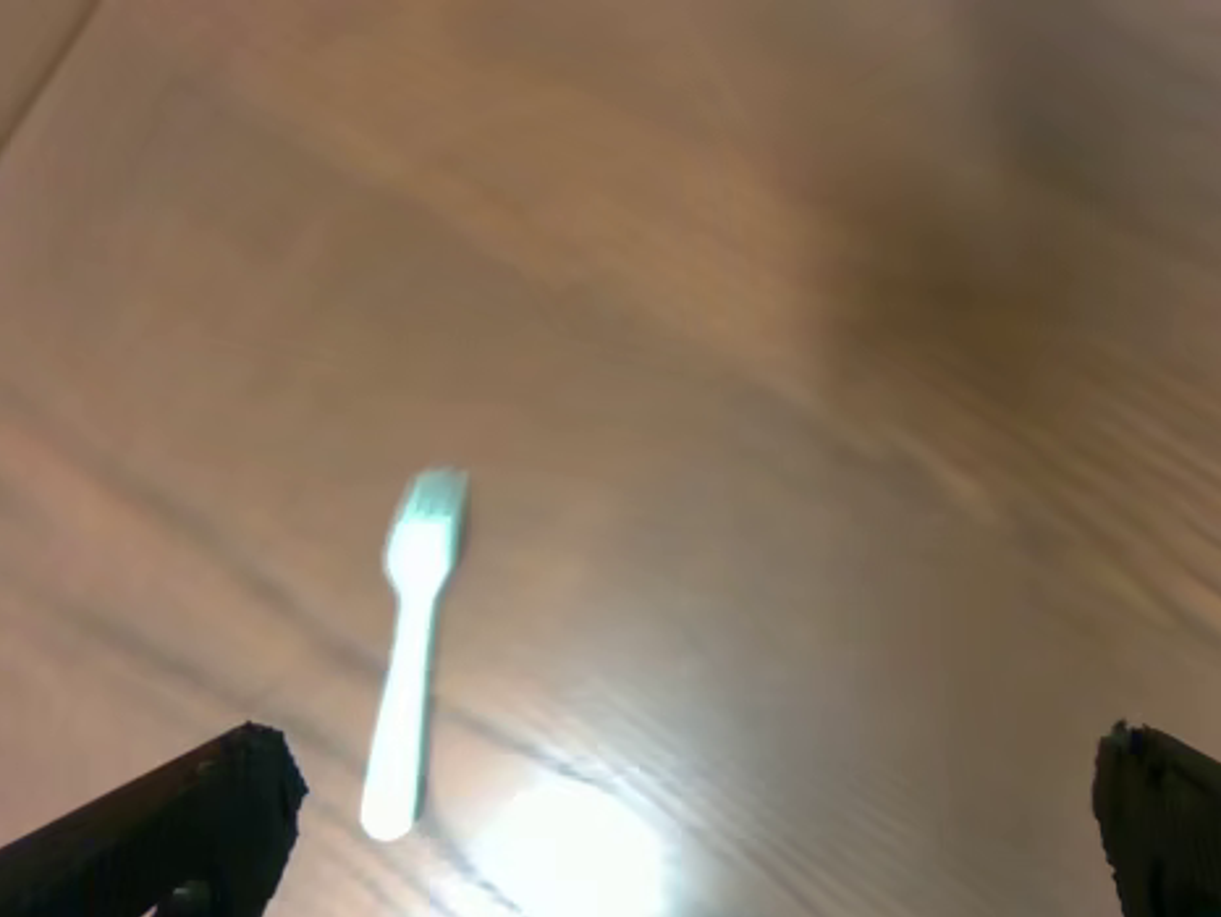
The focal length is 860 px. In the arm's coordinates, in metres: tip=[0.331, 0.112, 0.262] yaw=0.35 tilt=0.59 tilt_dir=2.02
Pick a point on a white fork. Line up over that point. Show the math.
White fork: at (423, 541)
Where the gripper would land: (728, 634)
Error right in the picture ~ -0.133 m
Error up in the picture ~ 0.039 m
Picture right, in the arm's axes = (cos(yaw), sin(yaw)) = (cos(0.35), sin(0.35)) = (0.939, 0.343)
Picture up, in the arm's axes = (-sin(yaw), cos(yaw)) = (-0.343, 0.939)
Move = error right * picture right + error up * picture up = -0.133 * (0.939, 0.343) + 0.039 * (-0.343, 0.939) = (-0.138, -0.009) m
Goal = tip + move = (0.331, 0.112) + (-0.138, -0.009) = (0.193, 0.103) m
Length of the move = sqrt((-0.138)**2 + (-0.009)**2) = 0.138 m
Lined up already (within 0.02 m)? 0.138 >= 0.02, so no
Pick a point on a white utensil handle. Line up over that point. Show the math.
White utensil handle: at (399, 732)
Where the gripper would land: (728, 634)
Error right in the picture ~ -0.142 m
Error up in the picture ~ -0.044 m
Picture right, in the arm's axes = (cos(yaw), sin(yaw)) = (cos(0.35), sin(0.35)) = (0.939, 0.343)
Picture up, in the arm's axes = (-sin(yaw), cos(yaw)) = (-0.343, 0.939)
Move = error right * picture right + error up * picture up = -0.142 * (0.939, 0.343) + (-0.044) * (-0.343, 0.939) = (-0.118, -0.090) m
Goal = tip + move = (0.331, 0.112) + (-0.118, -0.090) = (0.213, 0.022) m
Length of the move = sqrt((-0.118)**2 + (-0.090)**2) = 0.148 m
Lined up already (within 0.02 m)? 0.148 >= 0.02, so no
